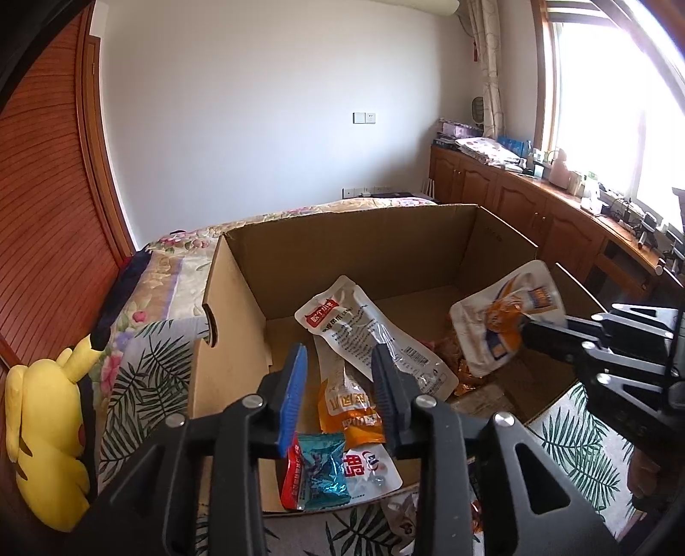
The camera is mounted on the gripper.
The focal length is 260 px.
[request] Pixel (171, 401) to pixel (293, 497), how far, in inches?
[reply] about 6.4in
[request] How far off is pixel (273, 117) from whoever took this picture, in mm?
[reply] about 1466mm
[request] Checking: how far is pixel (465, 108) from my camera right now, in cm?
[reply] about 166.5cm
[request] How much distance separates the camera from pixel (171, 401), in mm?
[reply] about 212mm
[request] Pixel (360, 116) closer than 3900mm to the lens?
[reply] yes
